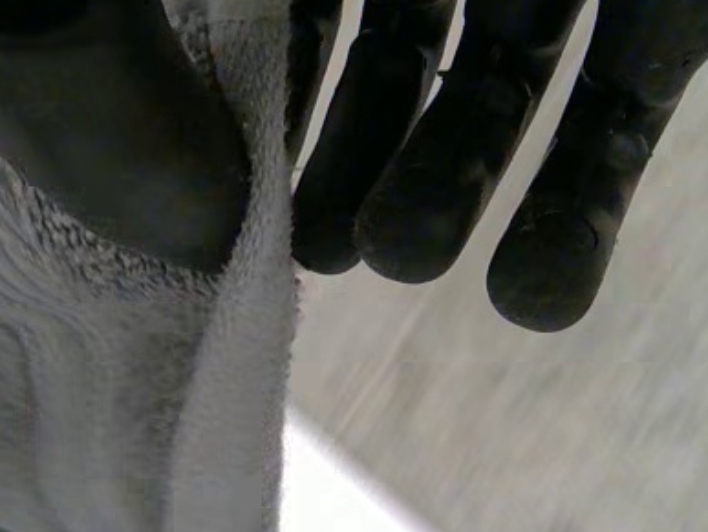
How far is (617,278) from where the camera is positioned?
57.9 cm

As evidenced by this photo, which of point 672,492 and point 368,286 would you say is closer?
point 672,492

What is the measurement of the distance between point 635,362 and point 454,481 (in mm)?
176

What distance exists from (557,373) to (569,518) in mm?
114

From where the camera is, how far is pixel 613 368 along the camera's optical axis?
0.566 metres

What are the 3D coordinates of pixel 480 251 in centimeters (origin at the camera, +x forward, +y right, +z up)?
(63.6, 10.9, 1.2)

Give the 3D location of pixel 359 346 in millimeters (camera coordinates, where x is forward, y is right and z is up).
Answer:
(672, 5, -76)

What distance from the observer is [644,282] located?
56.9 cm

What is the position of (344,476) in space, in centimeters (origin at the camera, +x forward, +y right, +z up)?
(61.9, -0.8, -18.4)

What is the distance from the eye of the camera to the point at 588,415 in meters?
0.569

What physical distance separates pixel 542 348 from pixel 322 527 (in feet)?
0.751

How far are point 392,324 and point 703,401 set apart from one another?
25.9 cm

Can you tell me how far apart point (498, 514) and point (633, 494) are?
0.349ft

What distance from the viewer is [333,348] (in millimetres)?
684

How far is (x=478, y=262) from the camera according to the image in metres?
0.634

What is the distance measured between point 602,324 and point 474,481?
166 millimetres

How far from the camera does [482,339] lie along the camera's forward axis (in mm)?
620

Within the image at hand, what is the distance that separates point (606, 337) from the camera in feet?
1.883

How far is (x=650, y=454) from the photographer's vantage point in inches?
21.36
